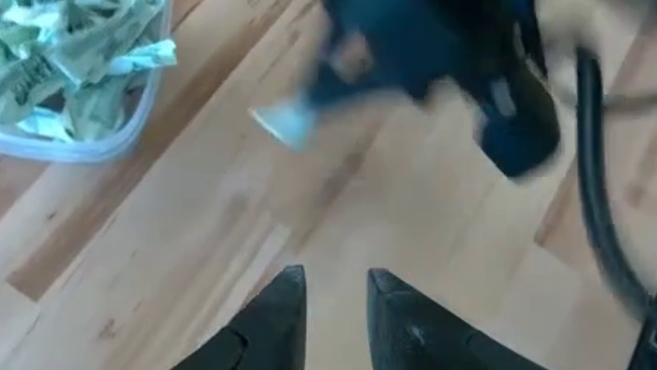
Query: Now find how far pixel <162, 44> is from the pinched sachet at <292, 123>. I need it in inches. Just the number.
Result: 3.5
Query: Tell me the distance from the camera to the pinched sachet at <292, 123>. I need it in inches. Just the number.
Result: 11.7
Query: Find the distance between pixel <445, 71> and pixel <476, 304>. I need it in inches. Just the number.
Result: 7.1
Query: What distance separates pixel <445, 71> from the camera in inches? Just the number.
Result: 6.6
